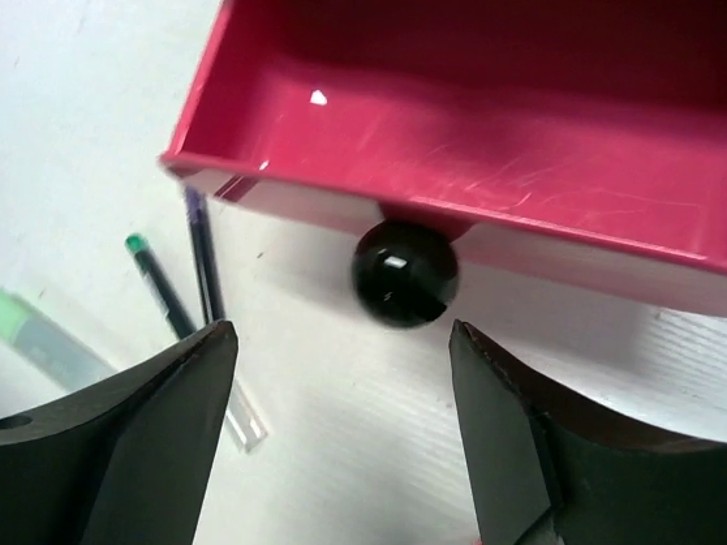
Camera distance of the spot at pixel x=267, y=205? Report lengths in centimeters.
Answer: about 17.3 cm
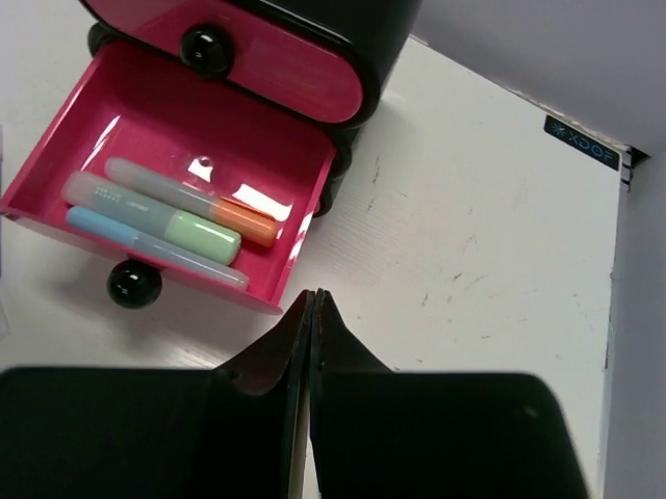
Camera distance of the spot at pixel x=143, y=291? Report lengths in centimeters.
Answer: about 23.8 cm
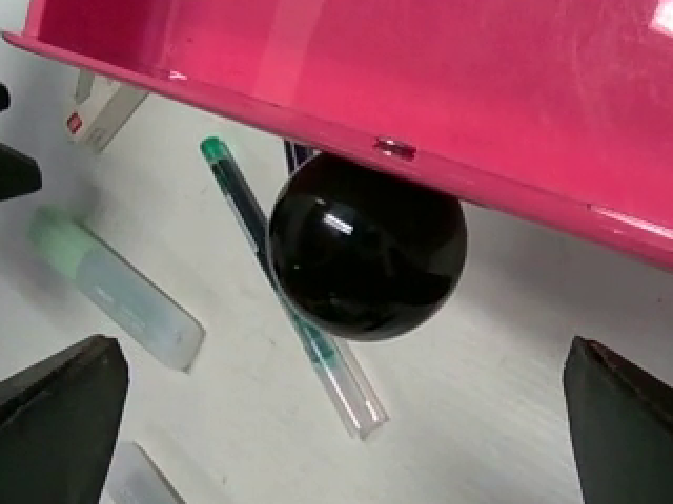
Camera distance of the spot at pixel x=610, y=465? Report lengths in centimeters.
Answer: about 12.2 cm
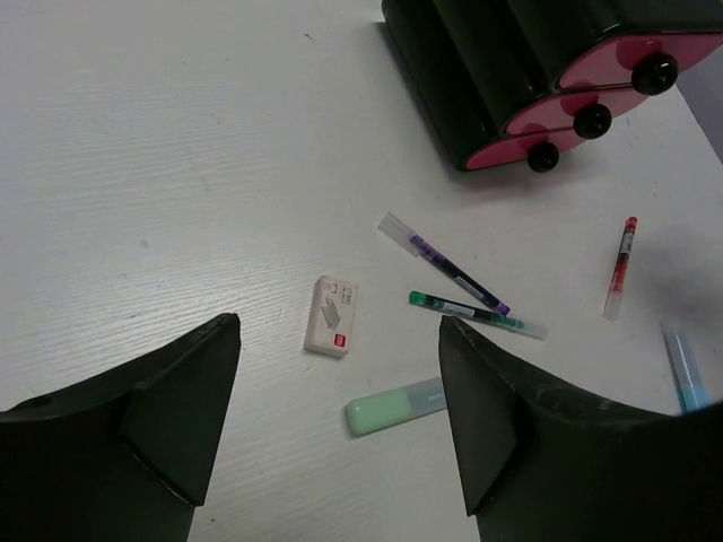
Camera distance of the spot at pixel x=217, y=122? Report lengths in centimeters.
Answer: about 36.0 cm
